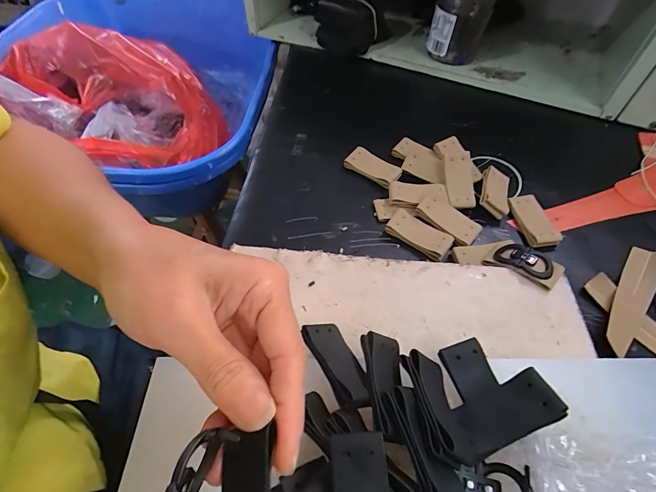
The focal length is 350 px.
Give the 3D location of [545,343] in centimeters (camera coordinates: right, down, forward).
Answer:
(16.7, 7.5, 27.0)

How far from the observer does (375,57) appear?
570 mm

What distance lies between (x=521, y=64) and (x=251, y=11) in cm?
45.1

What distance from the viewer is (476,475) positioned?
0.195m

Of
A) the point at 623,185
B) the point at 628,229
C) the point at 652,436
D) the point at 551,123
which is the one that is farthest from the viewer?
the point at 551,123

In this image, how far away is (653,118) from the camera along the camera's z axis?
0.474 metres

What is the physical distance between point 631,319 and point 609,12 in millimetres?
679

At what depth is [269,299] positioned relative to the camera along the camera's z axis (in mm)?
153

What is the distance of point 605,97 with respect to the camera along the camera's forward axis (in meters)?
0.492

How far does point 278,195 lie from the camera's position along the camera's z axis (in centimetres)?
45.3

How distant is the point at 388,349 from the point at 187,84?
0.545m

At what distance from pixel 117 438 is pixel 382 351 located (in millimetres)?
261

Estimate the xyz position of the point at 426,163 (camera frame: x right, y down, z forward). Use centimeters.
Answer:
(11.3, -9.5, 40.4)

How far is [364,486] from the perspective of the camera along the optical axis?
0.167 m

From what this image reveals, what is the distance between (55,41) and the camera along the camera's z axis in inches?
26.79

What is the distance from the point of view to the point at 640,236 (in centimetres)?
36.9

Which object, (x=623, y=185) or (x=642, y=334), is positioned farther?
(x=623, y=185)

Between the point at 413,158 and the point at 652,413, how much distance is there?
0.298 m

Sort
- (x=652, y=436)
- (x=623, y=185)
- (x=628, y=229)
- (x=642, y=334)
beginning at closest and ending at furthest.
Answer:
(x=652, y=436) < (x=642, y=334) < (x=628, y=229) < (x=623, y=185)

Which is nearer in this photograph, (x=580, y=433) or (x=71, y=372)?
(x=580, y=433)

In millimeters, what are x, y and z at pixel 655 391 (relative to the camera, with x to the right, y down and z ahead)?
(208, 92, 223)

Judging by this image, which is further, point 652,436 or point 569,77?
point 569,77

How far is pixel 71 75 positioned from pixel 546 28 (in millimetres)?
933
